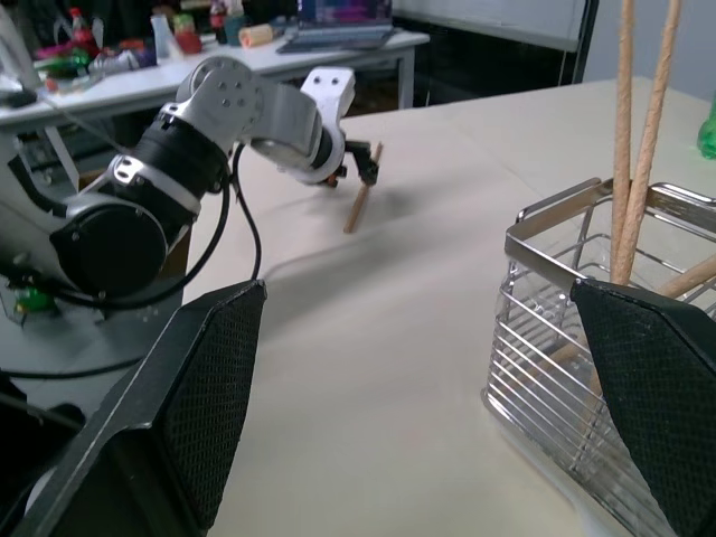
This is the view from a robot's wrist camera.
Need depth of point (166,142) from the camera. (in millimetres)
Looks like 297 millimetres.
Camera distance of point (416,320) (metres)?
Maybe 0.357 metres.
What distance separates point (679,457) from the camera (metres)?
0.067 metres, roughly.
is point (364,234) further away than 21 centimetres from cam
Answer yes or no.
Yes.
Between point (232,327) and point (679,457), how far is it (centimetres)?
Approximately 7.5 centimetres.
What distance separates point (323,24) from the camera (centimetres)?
Depth: 137.6 centimetres.
